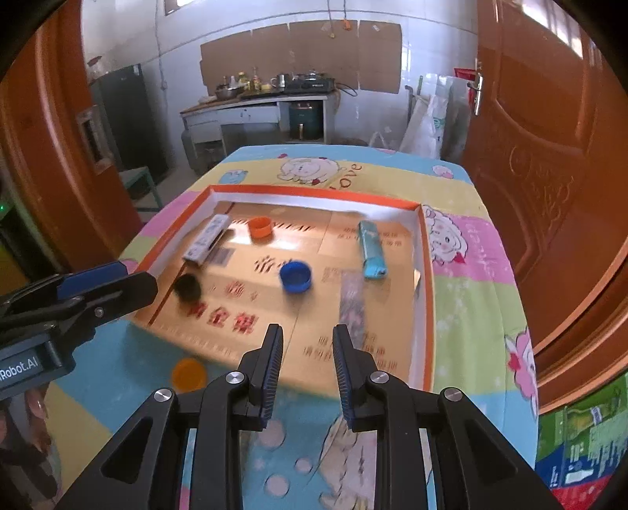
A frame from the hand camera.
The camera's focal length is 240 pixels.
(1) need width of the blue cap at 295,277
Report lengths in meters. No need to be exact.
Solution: 0.03 meters
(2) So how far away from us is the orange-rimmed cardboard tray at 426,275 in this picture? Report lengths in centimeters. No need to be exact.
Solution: 21 centimeters
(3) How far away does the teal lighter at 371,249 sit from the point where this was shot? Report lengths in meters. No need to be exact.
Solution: 0.24 meters
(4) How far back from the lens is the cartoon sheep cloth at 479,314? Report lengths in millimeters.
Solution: 199 millimeters
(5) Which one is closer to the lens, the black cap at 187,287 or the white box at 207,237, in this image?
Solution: The black cap
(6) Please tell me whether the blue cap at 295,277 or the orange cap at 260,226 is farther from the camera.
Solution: The orange cap
